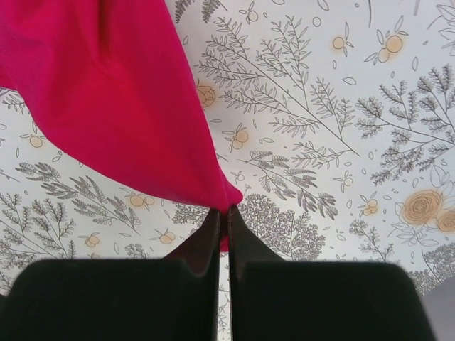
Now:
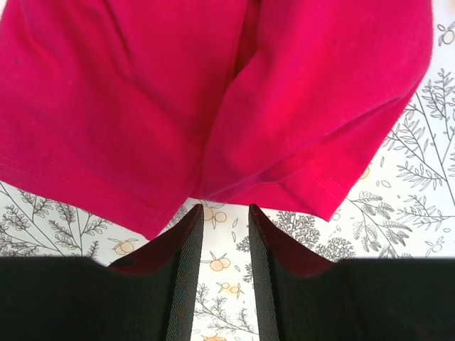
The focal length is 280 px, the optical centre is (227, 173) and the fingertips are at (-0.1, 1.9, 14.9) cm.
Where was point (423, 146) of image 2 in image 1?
[283, 101]
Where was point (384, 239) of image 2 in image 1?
[294, 186]
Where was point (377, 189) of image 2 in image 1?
[263, 146]
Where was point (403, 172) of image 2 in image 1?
[278, 127]
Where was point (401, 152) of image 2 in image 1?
[266, 111]
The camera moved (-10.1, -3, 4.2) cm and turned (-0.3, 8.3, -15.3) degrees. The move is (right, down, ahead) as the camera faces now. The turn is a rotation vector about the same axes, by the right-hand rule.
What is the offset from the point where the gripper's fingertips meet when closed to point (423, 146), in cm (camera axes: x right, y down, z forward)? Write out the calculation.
Same point in image 1: (283, 101)
Lens distortion: small
Corrected for the turn = (283, 101) rotated by (0.3, -8.3, 15.3) degrees = (259, 113)
Parallax in x = 259 - 423 = -164 px
Pixels from centre = 259 - 227 = 32 px
Depth = (focal length * move right - pixels from centre * move ahead) / parallax = (280 * (-10.1) - 32 * 4.2) / (-164) = (-2828 - 134.4) / (-164) = -2962.4 / (-164) = 18.1 cm
Right of the camera = (x - centre x) * depth / focal length = (423 - 227) * 18.1 / 280 = 12.7 cm
Down from the camera = (y - centre y) * depth / focal length = (146 - 173) * 18.1 / 280 = -1.7 cm
From the fingertips = (right, down, depth) - fingertips = (12.7, -1.7, 18.1) - (-0.1, 1.9, 14.9) = (12.8, -3.6, 3.2) cm
Between the fingers? no
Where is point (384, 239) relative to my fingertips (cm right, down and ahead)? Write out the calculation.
Same point in image 1: (294, 186)
Lens distortion: small
Corrected for the turn = (294, 186) rotated by (0.3, -8.3, 15.3) degrees = (247, 196)
Parallax in x = 247 - 384 = -137 px
Pixels from centre = 247 - 227 = 20 px
Depth = (focal length * move right - pixels from centre * move ahead) / parallax = (280 * (-10.1) - 20 * 4.2) / (-137) = (-2828 - 84) / (-137) = -2912 / (-137) = 21.3 cm
Right of the camera: about 12.1 cm
Down from the camera: about 5.1 cm
From the fingertips = (right, down, depth) - fingertips = (12.1, 5.1, 21.3) - (-0.1, 1.9, 14.9) = (12.2, 3.2, 6.4) cm
Between the fingers? no
